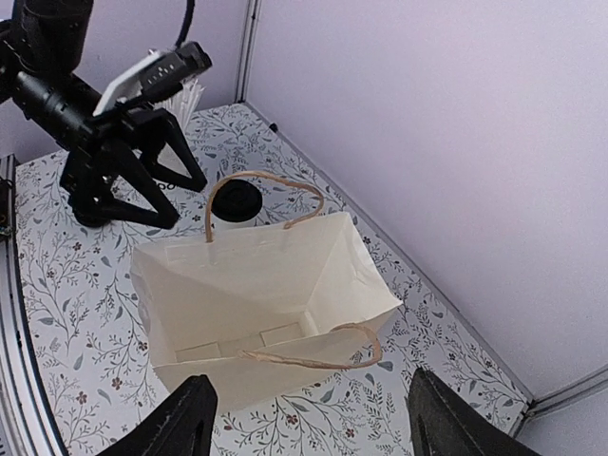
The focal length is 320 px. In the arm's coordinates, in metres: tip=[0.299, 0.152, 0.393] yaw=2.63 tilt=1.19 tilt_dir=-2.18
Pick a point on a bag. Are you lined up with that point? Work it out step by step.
Bag: at (262, 309)
Where the gripper would land if lowered vertically: (248, 447)
Error right in the image ~ 0.004 m
Error up in the image ~ 0.166 m
Image right, in the arm's axes = (cos(yaw), sin(yaw)) = (cos(2.63), sin(2.63)) = (-0.872, 0.490)
Image up, in the arm's axes = (-sin(yaw), cos(yaw)) = (-0.490, -0.872)
Move = error right * image right + error up * image up = 0.004 * (-0.872, 0.490) + 0.166 * (-0.490, -0.872) = (-0.085, -0.143) m
Goal = tip + move = (0.299, 0.152) + (-0.085, -0.143) = (0.214, 0.009) m
Length of the move = sqrt((-0.085)**2 + (-0.143)**2) = 0.166 m
Lined up (within 0.02 m)? 0.166 >= 0.02, so no
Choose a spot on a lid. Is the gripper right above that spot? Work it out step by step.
Lid: at (237, 201)
Where the gripper would land if lowered vertically: (248, 447)
Error right in the image ~ -0.048 m
Error up in the image ~ 0.347 m
Image right, in the arm's axes = (cos(yaw), sin(yaw)) = (cos(2.63), sin(2.63)) = (-0.872, 0.490)
Image up, in the arm's axes = (-sin(yaw), cos(yaw)) = (-0.490, -0.872)
Move = error right * image right + error up * image up = -0.048 * (-0.872, 0.490) + 0.347 * (-0.490, -0.872) = (-0.128, -0.326) m
Goal = tip + move = (0.299, 0.152) + (-0.128, -0.326) = (0.171, -0.174) m
Length of the move = sqrt((-0.128)**2 + (-0.326)**2) = 0.350 m
Lined up (within 0.02 m)? 0.350 >= 0.02, so no
